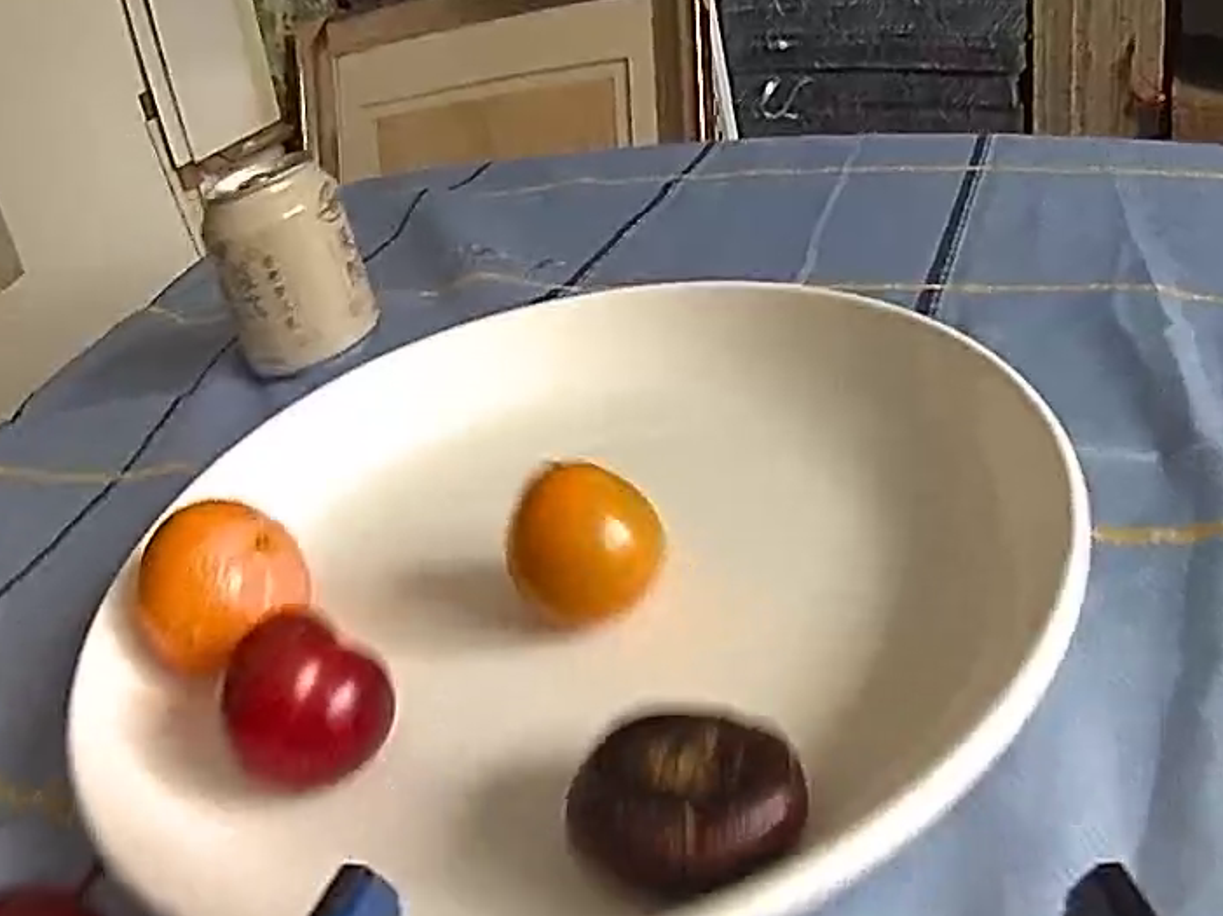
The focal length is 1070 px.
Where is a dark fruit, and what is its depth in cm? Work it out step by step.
Position in the image: (681, 801)
Opposite edges: (567, 804), (808, 804)
Size in the image = 808 − 567 = 241 px
Physical size ≈ 4.4 cm
Depth = focal length × physical size ÷ size in the image = 1070 × 4.4 ÷ 241 = 19.5 cm
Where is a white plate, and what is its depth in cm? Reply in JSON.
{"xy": [866, 494], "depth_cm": 28.9}
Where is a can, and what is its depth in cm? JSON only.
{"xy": [274, 227], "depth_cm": 39.7}
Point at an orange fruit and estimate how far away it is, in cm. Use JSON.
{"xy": [217, 566], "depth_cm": 24.1}
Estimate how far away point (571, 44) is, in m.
1.211
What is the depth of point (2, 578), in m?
0.362
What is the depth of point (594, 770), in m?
0.196
